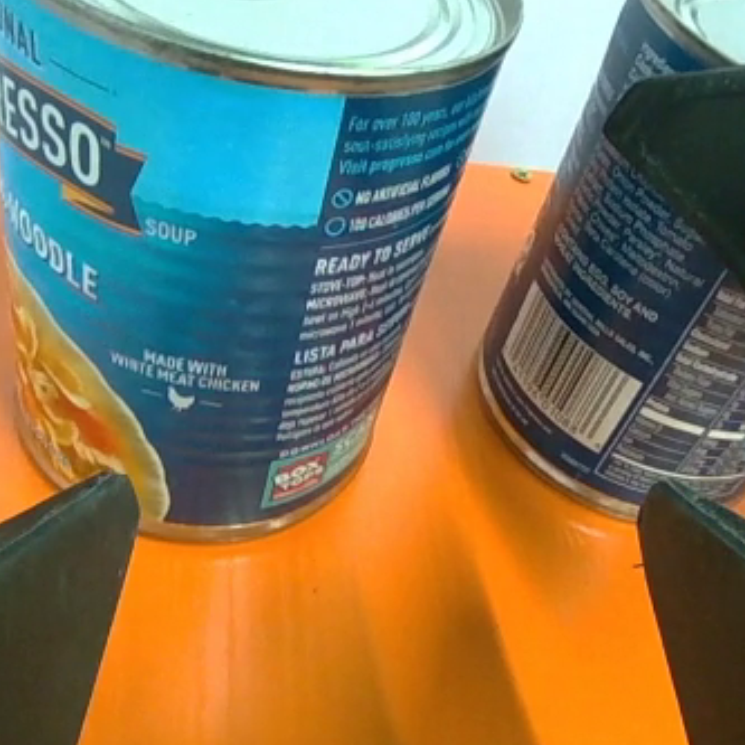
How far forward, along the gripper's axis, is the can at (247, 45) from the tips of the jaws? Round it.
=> The forward distance from the fingertips along the gripper's pointing direction to the can at (247, 45) is 3cm.
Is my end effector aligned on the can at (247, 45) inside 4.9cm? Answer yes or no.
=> no
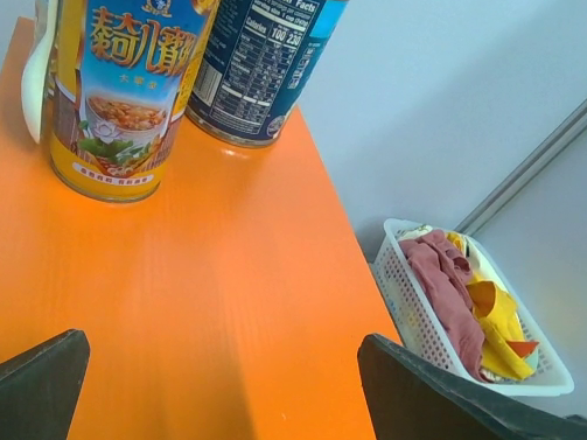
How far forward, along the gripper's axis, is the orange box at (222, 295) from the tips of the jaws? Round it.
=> The forward distance from the fingertips along the gripper's pointing direction to the orange box is 6cm.
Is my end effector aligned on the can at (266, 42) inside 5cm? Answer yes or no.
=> yes
